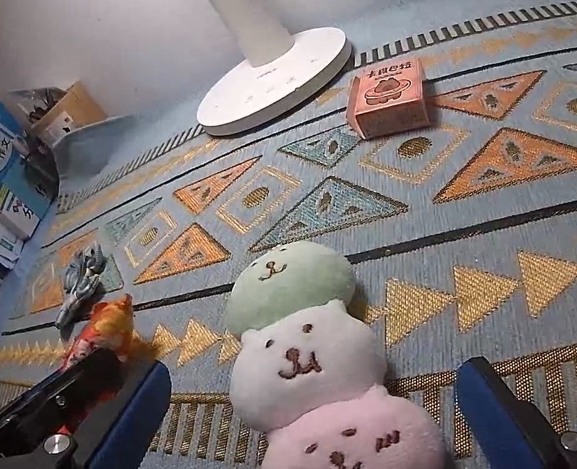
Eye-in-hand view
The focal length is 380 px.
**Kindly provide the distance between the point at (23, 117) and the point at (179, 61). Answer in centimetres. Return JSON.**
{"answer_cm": 31.1}

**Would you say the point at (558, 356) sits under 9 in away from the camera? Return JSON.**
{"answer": true}

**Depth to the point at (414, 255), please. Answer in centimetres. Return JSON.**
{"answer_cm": 14.6}

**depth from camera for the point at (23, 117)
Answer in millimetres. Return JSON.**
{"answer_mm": 490}

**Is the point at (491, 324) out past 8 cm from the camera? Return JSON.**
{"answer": true}

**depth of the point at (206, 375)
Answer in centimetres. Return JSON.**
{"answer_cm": 16.2}

